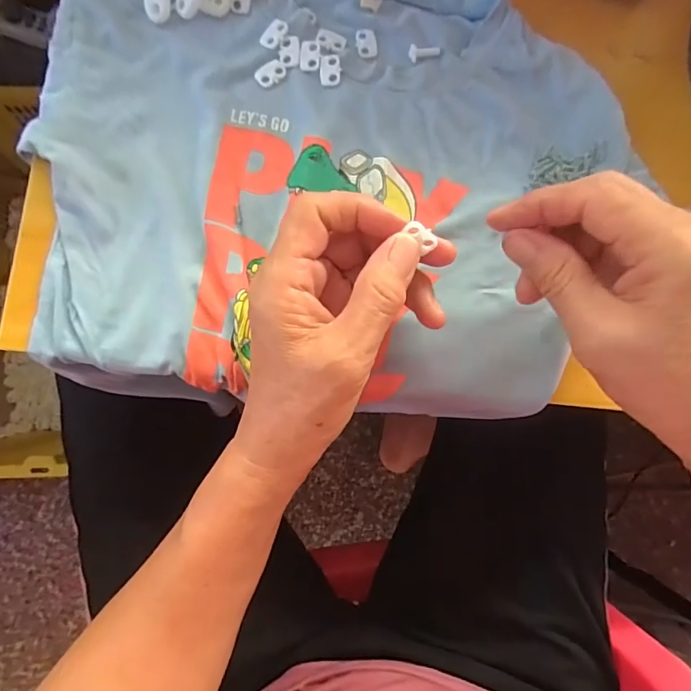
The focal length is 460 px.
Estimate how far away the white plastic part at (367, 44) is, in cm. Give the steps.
Opposite edges: (366, 28), (366, 59)
Physical size ≈ 1.9 cm
Apparent size = 59 - 28 = 31 px
Depth = focal length × physical size / apparent size = 460 × 1.9 / 31 = 28.2 cm
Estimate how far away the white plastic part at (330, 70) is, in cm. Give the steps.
Opposite edges: (330, 54), (330, 86)
Physical size ≈ 2.0 cm
Apparent size = 86 - 54 = 32 px
Depth = focal length × physical size / apparent size = 460 × 2.0 / 32 = 28.8 cm
